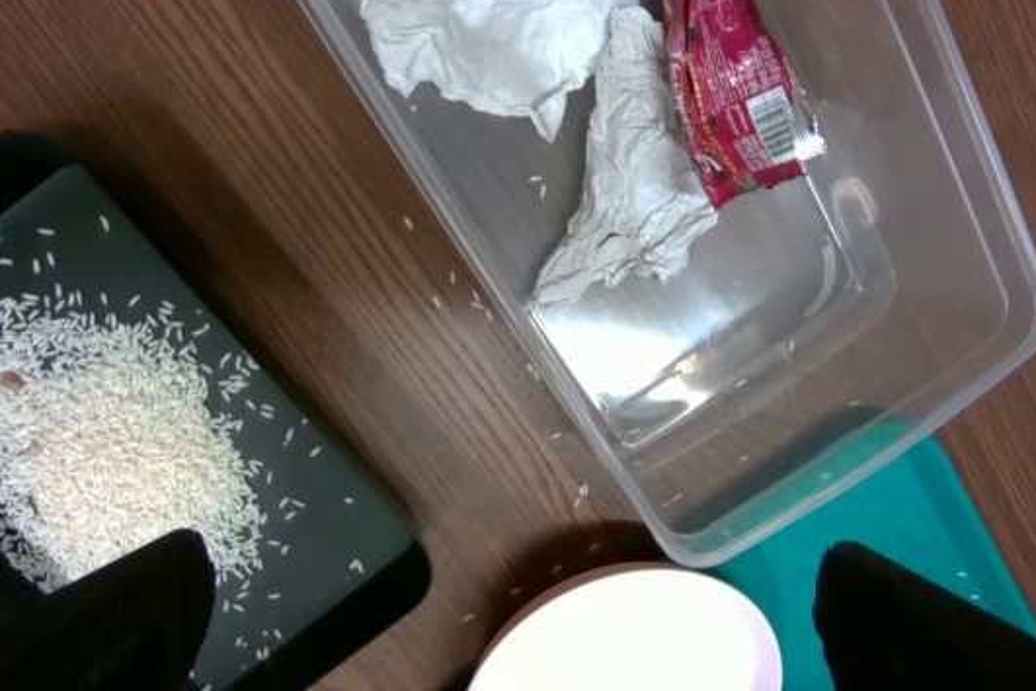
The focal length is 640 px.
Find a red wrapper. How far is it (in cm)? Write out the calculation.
Position in the image: (734, 84)
Opposite edges: (676, 101), (790, 73)
Apparent size = √((790 - 676)² + (101 - 73)²) = 117 px
True size ≈ 5.4 cm
Distance = focal length × true size / apparent size = 640 × 5.4 / 117 = 29.5 cm
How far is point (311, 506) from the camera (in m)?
0.328
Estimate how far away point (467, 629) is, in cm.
35.7
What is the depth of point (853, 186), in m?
0.327
